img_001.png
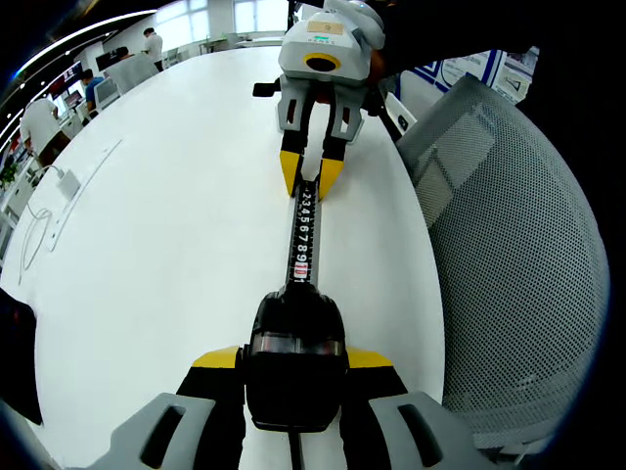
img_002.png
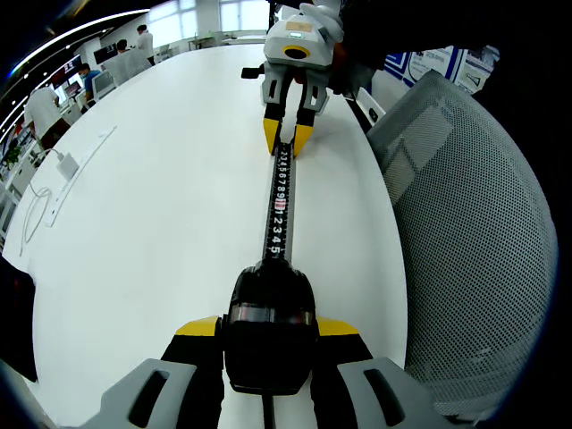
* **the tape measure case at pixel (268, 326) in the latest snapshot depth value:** 7.7 cm
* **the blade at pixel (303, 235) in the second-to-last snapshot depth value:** 19.6 cm
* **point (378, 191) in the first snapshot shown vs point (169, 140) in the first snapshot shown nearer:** point (378, 191) in the first snapshot shown
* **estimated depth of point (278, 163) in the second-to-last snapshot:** 25.0 cm
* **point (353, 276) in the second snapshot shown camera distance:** 17.3 cm
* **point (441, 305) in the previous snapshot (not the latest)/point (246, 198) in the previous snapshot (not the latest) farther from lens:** point (246, 198) in the previous snapshot (not the latest)
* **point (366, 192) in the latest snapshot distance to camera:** 22.7 cm
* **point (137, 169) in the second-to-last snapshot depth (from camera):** 24.2 cm
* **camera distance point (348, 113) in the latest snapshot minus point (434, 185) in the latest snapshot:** 15.9 cm
